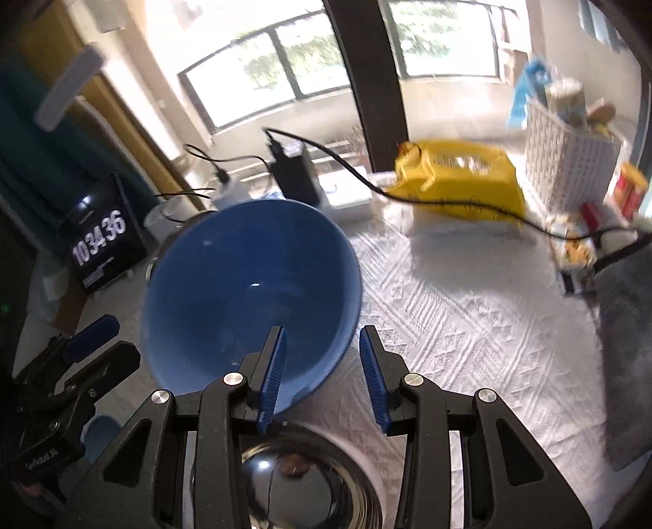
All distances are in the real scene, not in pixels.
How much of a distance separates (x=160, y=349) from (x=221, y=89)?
1995mm

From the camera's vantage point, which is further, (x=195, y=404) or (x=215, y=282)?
(x=215, y=282)

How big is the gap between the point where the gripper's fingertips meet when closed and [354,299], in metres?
0.03

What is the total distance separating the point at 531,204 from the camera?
8.14 inches

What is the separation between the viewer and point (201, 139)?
163.0 cm

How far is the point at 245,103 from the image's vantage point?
1555 mm

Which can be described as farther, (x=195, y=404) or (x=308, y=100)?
(x=308, y=100)

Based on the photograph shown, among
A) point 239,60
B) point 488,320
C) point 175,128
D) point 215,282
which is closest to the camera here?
point 488,320

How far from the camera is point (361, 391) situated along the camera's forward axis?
17.5 centimetres

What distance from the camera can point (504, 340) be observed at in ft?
0.51

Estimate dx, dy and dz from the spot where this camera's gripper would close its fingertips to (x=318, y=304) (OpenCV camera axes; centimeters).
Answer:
(-0.4, -0.5, 7.7)

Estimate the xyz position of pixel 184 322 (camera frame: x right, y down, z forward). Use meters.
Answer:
(-0.116, 0.048, 0.185)

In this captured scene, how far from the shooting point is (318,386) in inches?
4.64

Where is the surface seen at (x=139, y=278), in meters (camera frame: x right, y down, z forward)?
(-0.327, 0.022, 0.359)

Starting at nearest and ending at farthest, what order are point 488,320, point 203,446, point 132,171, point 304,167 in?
1. point 203,446
2. point 488,320
3. point 304,167
4. point 132,171

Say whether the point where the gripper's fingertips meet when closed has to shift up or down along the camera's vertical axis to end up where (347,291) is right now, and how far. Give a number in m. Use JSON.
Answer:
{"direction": "up", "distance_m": 0.020}

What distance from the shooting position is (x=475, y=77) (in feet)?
3.90

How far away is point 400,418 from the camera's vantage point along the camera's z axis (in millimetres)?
64

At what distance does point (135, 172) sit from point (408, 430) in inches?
18.27

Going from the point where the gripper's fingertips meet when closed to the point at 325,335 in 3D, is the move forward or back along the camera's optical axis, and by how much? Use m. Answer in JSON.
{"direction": "forward", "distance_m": 0.065}

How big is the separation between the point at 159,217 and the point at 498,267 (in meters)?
0.44

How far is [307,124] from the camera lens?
1.56 meters

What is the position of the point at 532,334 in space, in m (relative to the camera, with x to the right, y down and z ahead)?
(0.171, 0.056, 0.146)

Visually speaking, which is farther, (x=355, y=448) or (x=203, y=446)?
(x=355, y=448)

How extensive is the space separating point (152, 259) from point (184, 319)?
280 millimetres

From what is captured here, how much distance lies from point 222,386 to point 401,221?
0.24m

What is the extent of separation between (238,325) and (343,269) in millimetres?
120
